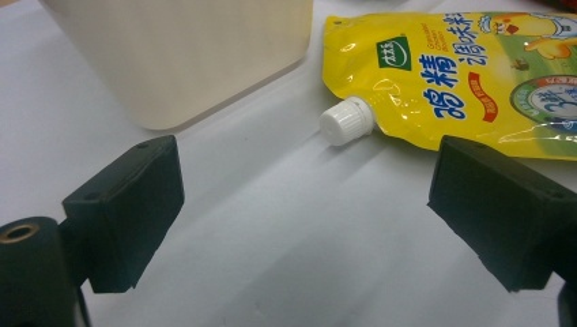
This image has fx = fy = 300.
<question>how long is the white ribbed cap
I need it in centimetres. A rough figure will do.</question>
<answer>3</answer>
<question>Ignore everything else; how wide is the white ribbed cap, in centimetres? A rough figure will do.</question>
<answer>2</answer>
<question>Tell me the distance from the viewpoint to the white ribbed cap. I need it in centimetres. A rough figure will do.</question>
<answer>15</answer>
